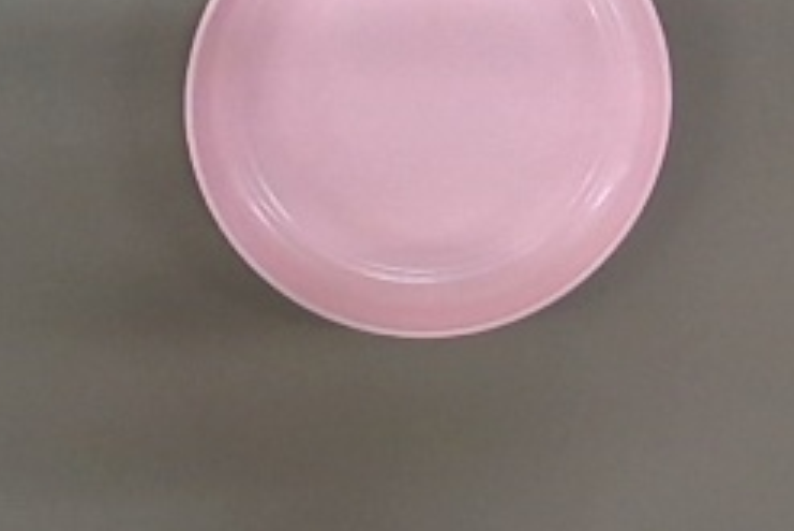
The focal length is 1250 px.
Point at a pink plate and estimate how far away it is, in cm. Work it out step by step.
Location: (429, 59)
Opposite edges: (188, 101), (670, 101)
Span in pixels = 670 - 188 = 482 px
Real span ~ 19.9 cm
Depth = focal length * real span / span in pixels = 1250 * 19.9 / 482 = 51.6 cm
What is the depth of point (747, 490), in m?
0.626
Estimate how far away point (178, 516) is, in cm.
60.4
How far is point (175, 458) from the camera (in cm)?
59.1
